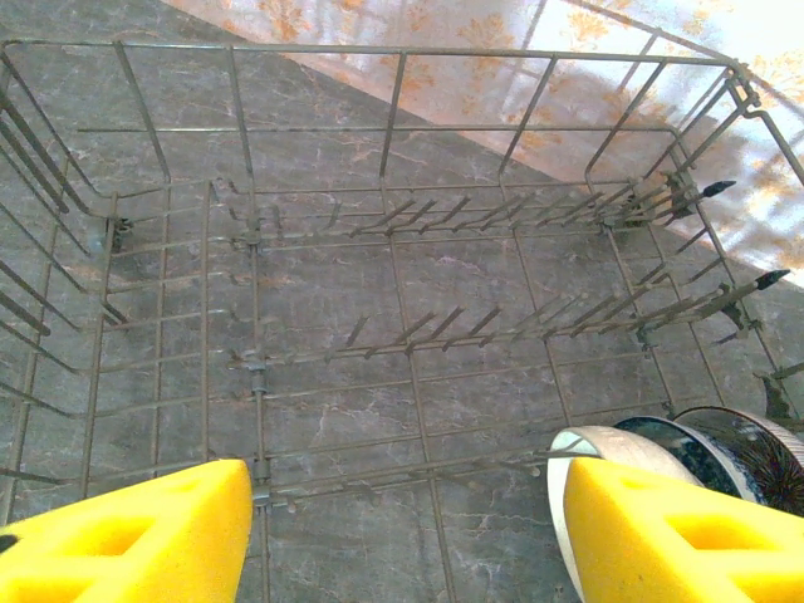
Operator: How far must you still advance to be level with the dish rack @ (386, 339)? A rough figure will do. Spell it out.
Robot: Twenty-eight centimetres.
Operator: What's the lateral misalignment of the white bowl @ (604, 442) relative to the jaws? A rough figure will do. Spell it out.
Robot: Right: eleven centimetres.
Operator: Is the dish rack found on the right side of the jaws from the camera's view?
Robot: No.
